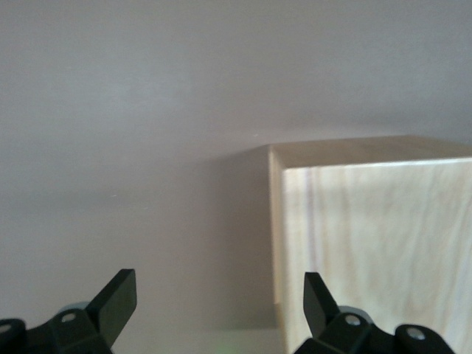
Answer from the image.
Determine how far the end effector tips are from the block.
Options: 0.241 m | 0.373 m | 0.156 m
0.241 m
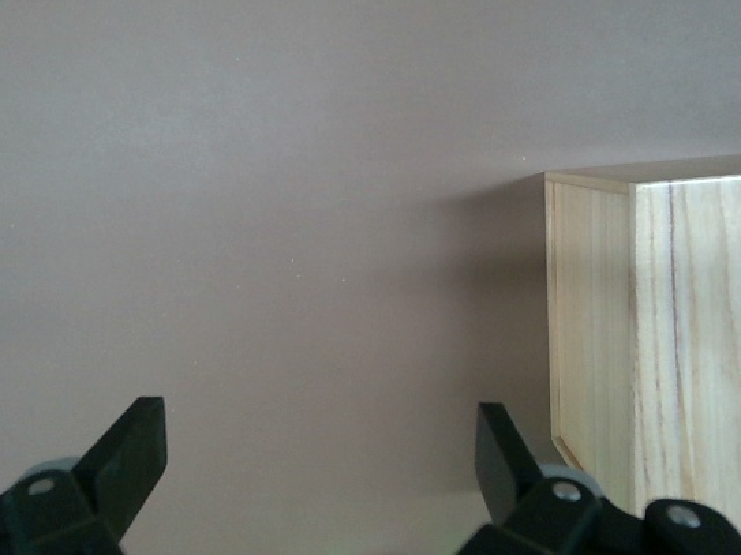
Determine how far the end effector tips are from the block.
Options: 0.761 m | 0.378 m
0.378 m
